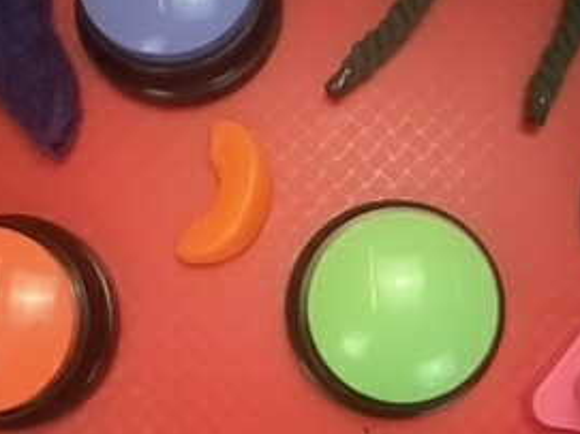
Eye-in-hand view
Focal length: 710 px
Depth-wise, which is further back, the point at (450, 253) or the point at (105, 75)? Use a full sentence.
=> Between the point at (450, 253) and the point at (105, 75), the greater distance from the camera belongs to the point at (105, 75).
Tell me the distance from the camera to the point at (176, 150). Measure in centimeters. Round it. Use a full sentence.
=> The point at (176, 150) appears at a camera distance of 30 centimetres.
Measure how far the point at (176, 150) and the point at (343, 390) are from each other. Measure in centimeters. Round it. Reply in plain English.
=> Straight-line distance, the point at (176, 150) to the point at (343, 390): 12 centimetres.
